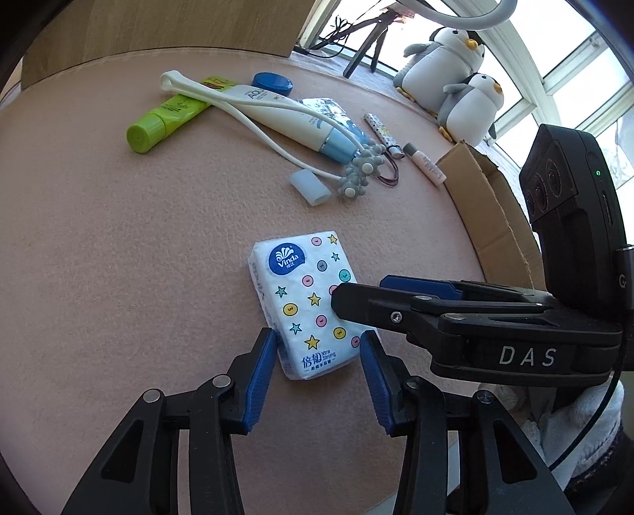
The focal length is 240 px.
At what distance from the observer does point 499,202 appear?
1.179 ft

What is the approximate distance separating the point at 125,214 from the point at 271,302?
115mm

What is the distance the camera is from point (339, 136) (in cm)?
19.5

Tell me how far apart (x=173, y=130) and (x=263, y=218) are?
4.34 inches

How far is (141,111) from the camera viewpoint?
149 millimetres

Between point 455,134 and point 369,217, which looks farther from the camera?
point 455,134

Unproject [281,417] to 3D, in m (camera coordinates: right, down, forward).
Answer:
(-0.021, 0.083, 0.119)

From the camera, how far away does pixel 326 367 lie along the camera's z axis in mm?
116

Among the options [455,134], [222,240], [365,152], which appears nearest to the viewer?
[222,240]

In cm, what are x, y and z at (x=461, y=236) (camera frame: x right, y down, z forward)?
(18.4, -4.4, 27.6)

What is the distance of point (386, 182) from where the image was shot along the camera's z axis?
0.24 meters

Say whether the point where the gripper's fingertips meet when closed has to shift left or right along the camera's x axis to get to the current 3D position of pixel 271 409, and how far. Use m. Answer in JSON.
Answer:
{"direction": "left", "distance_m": 0.026}

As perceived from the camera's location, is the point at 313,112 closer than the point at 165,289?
No

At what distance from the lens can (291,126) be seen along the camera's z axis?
18.8cm

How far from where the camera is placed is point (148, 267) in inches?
4.62

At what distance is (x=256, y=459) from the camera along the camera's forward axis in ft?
0.34

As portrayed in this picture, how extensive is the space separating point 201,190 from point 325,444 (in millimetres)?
184

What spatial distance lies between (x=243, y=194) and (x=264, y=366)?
0.398ft

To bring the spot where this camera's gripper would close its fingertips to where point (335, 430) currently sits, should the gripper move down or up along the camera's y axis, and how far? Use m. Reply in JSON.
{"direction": "down", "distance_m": 0.063}

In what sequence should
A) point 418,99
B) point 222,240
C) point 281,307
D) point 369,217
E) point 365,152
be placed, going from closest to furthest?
point 281,307, point 222,240, point 365,152, point 369,217, point 418,99

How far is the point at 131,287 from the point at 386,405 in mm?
139

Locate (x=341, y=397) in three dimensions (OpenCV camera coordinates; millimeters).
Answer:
(14, 79, 137)

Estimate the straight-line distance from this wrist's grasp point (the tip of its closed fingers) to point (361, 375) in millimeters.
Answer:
48

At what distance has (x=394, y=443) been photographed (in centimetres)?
13.7

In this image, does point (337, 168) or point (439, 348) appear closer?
point (439, 348)

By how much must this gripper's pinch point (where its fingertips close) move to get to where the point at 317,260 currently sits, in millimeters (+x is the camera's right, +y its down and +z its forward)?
(0, -40, 3)

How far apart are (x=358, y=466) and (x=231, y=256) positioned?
15.9 centimetres
